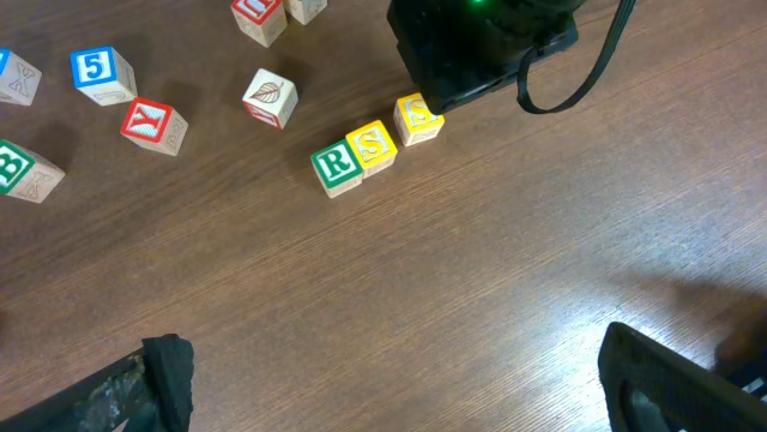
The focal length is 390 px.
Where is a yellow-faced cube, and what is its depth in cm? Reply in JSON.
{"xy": [420, 125], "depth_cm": 30.1}
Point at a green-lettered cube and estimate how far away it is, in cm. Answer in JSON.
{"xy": [333, 161], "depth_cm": 28.9}
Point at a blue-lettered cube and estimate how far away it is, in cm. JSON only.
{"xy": [102, 71], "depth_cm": 28.9}
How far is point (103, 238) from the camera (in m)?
0.30
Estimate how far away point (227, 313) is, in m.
0.30
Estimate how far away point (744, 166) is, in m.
0.36
